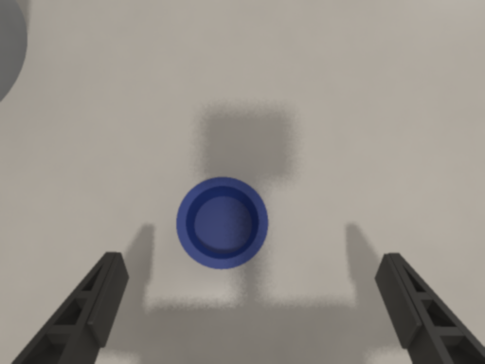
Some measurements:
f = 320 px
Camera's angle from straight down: 13 deg
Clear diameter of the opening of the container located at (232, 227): 0.036 m
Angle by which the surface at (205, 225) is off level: 0 deg
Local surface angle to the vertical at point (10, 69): 0 deg
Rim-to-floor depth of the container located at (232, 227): 0.017 m
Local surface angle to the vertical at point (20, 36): 0 deg
